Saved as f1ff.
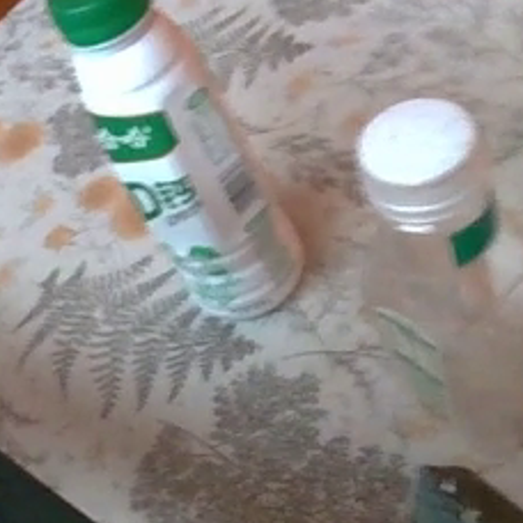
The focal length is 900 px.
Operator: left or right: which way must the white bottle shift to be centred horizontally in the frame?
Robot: right
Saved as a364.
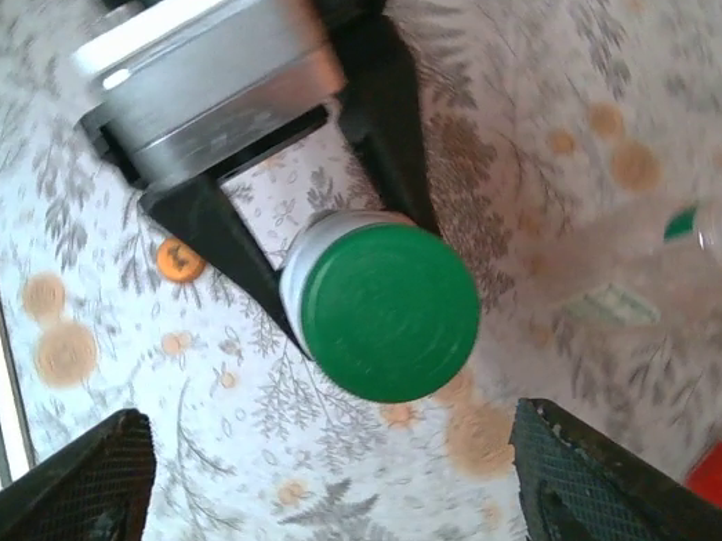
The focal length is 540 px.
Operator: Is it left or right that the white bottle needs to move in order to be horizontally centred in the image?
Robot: left
